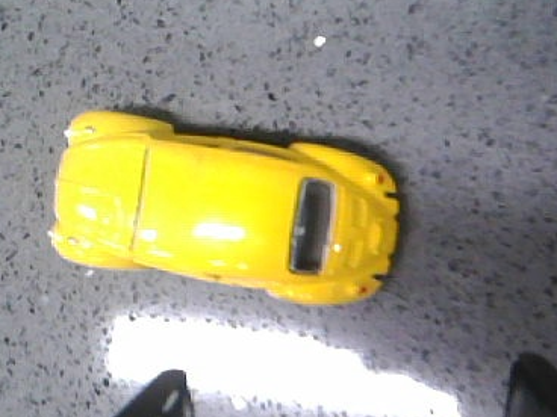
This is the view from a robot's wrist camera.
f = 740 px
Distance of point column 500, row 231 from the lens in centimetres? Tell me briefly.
22.1 centimetres or so.
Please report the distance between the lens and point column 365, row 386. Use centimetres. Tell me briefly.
Roughly 23.0 centimetres.
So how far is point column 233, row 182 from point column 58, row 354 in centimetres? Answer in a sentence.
The distance is about 9.4 centimetres.
